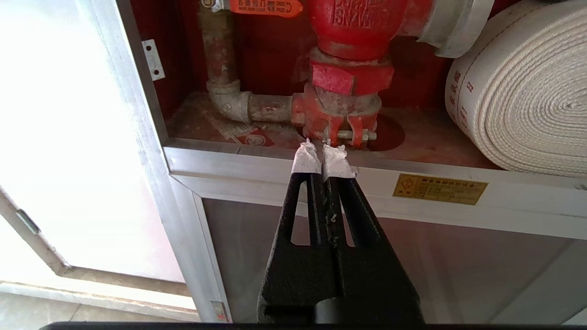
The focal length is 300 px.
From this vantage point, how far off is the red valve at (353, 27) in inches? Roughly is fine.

approx. 11 in

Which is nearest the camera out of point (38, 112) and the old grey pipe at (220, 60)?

the old grey pipe at (220, 60)

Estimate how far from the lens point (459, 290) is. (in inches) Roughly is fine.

approx. 18 in

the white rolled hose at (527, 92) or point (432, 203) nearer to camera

the white rolled hose at (527, 92)

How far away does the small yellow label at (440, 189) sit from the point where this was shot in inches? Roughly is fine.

approx. 13 in

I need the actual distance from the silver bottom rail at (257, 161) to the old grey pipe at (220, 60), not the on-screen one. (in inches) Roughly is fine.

approx. 5 in

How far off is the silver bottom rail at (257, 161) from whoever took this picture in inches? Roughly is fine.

approx. 13 in

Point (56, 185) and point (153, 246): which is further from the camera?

point (153, 246)

